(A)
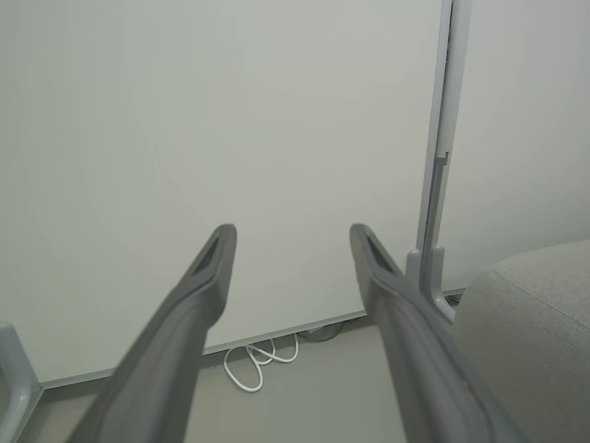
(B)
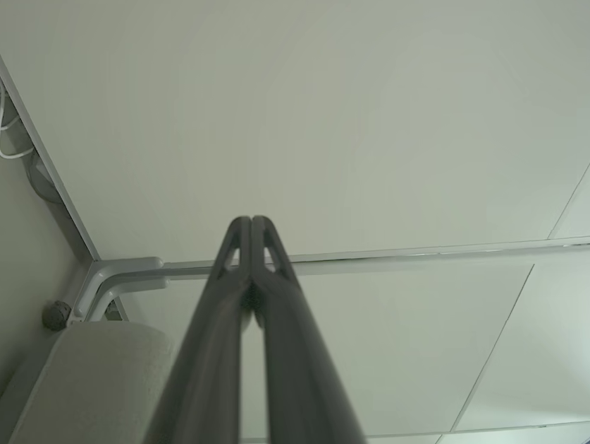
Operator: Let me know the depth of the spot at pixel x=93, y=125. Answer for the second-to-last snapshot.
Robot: 534 millimeters.
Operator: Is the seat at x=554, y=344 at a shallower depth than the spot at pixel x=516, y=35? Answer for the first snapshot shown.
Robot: Yes.
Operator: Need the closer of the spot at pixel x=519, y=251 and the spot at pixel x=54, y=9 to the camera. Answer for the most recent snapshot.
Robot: The spot at pixel x=54, y=9.
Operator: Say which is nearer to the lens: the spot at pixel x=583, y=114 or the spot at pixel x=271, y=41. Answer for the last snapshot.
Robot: The spot at pixel x=271, y=41.
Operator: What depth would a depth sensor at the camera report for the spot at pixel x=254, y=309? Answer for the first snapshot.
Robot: 758 millimeters.
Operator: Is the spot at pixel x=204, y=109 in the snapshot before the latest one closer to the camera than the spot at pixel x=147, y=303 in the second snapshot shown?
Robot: Yes.
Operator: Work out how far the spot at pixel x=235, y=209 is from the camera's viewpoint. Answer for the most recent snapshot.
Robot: 807 millimeters.
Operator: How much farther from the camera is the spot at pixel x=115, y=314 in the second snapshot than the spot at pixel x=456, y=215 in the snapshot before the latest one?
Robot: 183 millimeters.
